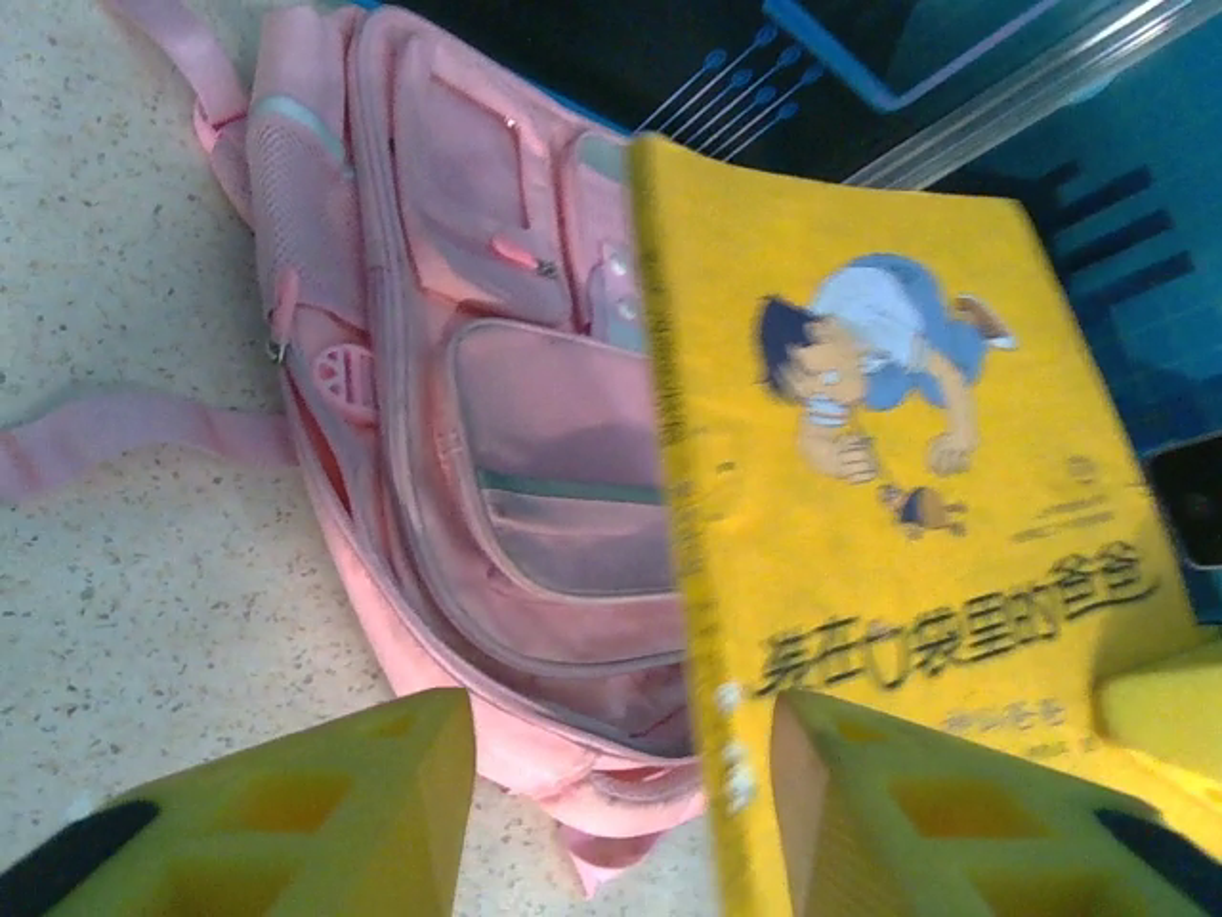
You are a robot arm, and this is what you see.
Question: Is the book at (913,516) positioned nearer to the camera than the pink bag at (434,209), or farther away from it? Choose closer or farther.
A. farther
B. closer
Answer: B

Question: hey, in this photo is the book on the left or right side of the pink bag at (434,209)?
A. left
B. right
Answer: B

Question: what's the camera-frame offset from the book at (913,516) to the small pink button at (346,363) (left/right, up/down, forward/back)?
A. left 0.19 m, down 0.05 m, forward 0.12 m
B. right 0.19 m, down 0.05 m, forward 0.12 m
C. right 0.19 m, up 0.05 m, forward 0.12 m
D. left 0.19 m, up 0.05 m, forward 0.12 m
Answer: D

